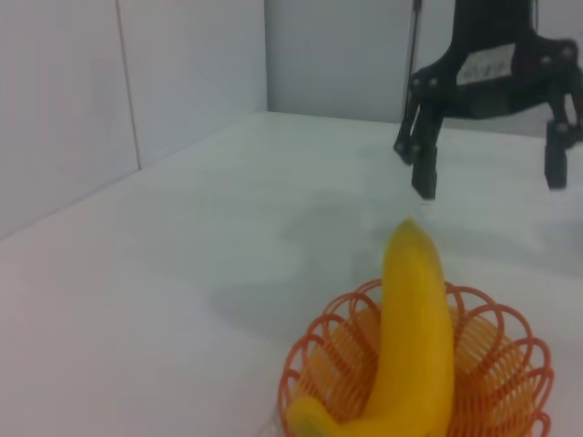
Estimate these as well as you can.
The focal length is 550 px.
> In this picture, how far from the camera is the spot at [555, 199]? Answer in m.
0.612 m, roughly.
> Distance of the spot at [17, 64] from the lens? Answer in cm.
50.4 cm.
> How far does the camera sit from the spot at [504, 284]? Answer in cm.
Somewhere near 45.2 cm.
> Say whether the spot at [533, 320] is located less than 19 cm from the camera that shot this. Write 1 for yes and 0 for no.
0
